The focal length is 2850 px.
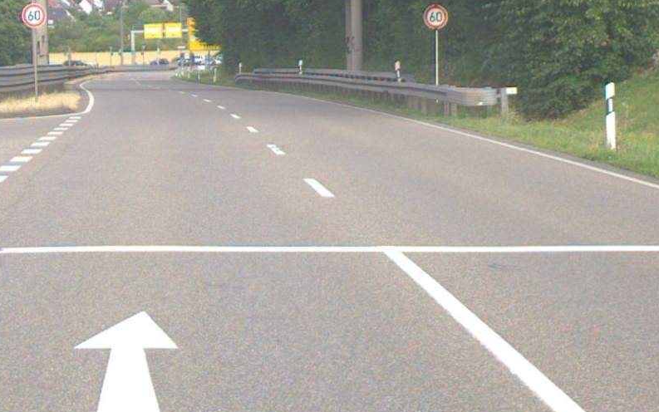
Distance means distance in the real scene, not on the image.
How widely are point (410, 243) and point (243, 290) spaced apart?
457 centimetres

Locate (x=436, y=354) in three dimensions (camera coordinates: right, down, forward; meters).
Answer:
(0.52, 0.72, 13.97)

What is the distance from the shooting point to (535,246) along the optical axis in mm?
21311

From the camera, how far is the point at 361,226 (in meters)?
24.0

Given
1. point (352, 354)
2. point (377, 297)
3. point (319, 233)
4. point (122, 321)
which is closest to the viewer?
point (352, 354)

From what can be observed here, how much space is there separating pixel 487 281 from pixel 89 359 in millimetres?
5098

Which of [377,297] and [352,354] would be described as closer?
[352,354]

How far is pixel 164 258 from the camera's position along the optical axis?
1992 cm

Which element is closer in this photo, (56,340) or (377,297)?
(56,340)

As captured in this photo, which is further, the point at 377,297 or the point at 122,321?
the point at 377,297

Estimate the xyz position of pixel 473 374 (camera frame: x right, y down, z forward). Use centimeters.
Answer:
(65, 76, 1308)

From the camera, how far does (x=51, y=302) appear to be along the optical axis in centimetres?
1656

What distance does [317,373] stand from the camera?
1309 centimetres

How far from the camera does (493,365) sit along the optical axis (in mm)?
13457

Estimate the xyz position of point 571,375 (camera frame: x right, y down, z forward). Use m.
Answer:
(1.10, 0.77, 13.12)

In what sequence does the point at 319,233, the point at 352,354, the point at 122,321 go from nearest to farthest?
the point at 352,354, the point at 122,321, the point at 319,233

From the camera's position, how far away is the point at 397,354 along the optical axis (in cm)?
1396

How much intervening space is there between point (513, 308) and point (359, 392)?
13.2ft

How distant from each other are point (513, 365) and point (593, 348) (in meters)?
1.10

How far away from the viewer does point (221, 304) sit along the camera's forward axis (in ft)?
54.4

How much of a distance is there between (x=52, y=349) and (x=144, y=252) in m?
6.50

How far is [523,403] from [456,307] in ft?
14.0

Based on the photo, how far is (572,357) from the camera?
13.9 metres
